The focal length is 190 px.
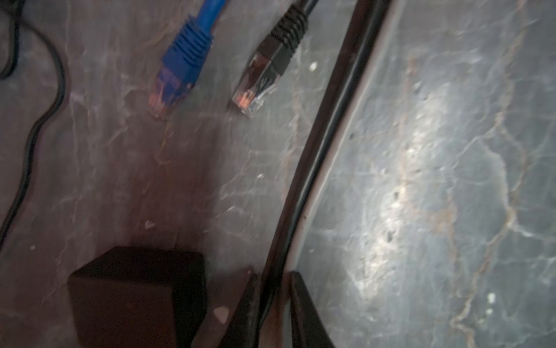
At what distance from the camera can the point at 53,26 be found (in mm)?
104

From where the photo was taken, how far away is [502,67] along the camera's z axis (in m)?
0.08

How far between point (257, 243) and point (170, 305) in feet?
0.14

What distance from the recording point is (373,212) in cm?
9.1

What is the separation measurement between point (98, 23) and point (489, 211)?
0.674 ft

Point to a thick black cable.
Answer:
(328, 126)

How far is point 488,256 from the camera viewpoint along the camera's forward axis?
87 millimetres

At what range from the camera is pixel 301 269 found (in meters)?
0.10

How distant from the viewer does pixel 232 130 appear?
0.317 ft

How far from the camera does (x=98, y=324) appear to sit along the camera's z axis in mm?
84

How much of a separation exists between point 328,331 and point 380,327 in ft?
0.08

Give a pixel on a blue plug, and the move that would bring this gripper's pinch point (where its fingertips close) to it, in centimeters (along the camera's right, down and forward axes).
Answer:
(177, 72), offset (-4.4, -9.4, -0.5)

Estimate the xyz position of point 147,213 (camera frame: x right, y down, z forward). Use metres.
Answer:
(-0.070, 0.021, 0.106)

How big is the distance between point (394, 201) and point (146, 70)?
0.14 m

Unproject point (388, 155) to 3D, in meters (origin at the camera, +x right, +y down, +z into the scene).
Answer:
(0.051, -0.007, 0.089)

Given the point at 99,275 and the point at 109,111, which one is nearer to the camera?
the point at 99,275

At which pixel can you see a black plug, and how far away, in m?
(261, 78), 0.089 m

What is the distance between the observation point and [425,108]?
0.09m
